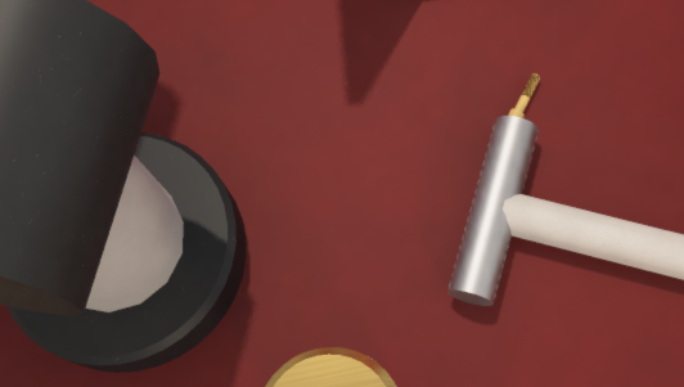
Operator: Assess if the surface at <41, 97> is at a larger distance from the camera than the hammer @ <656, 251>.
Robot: Nope.
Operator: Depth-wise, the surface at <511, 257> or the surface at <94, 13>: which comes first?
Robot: surface at <94, 13>
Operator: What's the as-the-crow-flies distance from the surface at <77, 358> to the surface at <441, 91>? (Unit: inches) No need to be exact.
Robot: 11
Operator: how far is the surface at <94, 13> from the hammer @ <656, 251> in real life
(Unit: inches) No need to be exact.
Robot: 13
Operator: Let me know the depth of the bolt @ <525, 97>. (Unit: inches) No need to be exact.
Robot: 22
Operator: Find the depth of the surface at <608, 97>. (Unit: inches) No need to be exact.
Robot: 22
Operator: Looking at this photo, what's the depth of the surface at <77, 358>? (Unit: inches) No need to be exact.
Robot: 20
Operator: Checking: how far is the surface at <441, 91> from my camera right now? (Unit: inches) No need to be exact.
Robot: 22
